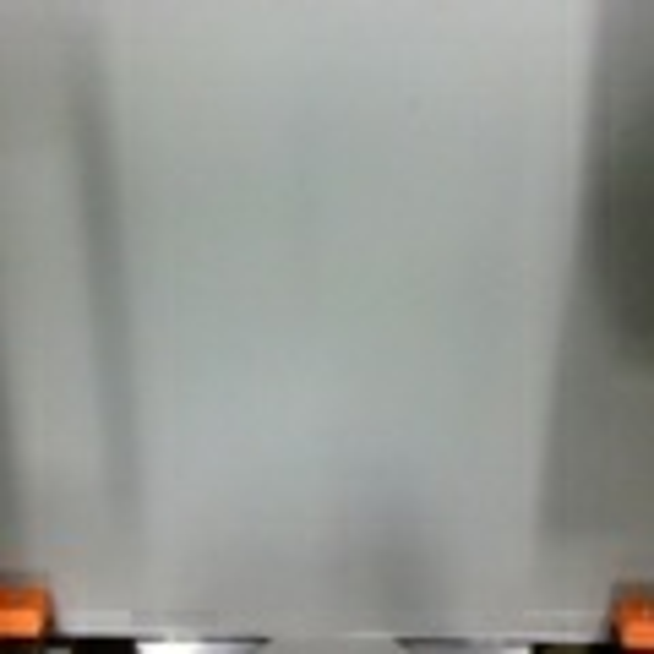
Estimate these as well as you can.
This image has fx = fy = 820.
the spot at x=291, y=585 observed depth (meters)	0.375
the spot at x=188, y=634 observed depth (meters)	0.386
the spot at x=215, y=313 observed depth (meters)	0.331
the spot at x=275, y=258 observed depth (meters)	0.322
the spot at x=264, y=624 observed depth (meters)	0.381
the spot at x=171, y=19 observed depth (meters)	0.290
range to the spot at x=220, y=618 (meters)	0.382
